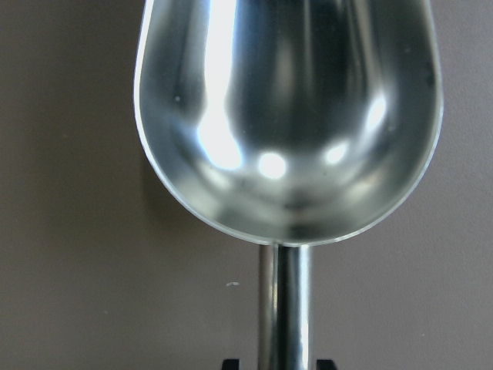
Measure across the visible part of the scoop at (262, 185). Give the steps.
Physical size ≈ 9.1 cm
Endpoints: (165, 185), (416, 185)
Size in the image = 416 − 165 = 251 px
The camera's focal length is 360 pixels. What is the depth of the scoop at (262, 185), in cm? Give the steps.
Distance from the camera = focal length × physical size ÷ size in the image = 360 × 9.1 ÷ 251 = 13.1 cm
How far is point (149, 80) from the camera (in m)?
0.13
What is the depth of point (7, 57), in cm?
14.6
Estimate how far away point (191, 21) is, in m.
0.13
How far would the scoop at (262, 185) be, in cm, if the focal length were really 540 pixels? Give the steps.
Distance from the camera = focal length × physical size ÷ size in the image = 540 × 9.1 ÷ 251 = 19.6 cm
